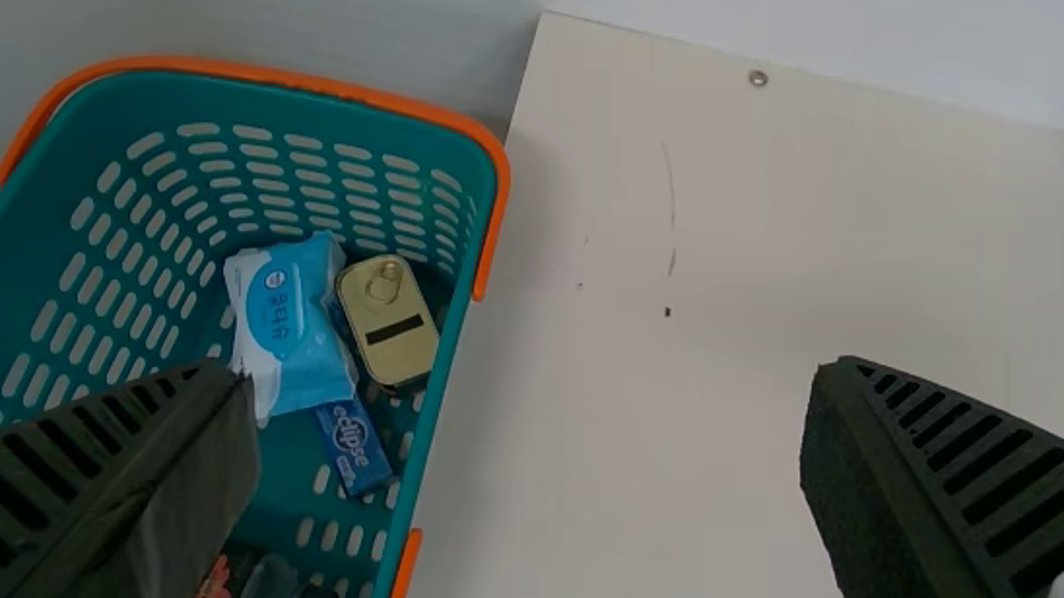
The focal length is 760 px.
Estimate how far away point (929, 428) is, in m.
0.09
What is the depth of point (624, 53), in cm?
56.7
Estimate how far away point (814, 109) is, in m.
0.57
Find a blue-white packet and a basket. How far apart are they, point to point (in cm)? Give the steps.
Blue-white packet: pixel (286, 344), depth ≈ 53.5 cm
Basket: pixel (162, 167), depth ≈ 50.9 cm
Gap in the image plane ≈ 14.2 cm
Depth gap = 53.5 - 50.9 = 2.6 cm
Distance = √(gap in the image plane² + depth gap²) = √(14.2² + 2.6²) = 14.4 cm
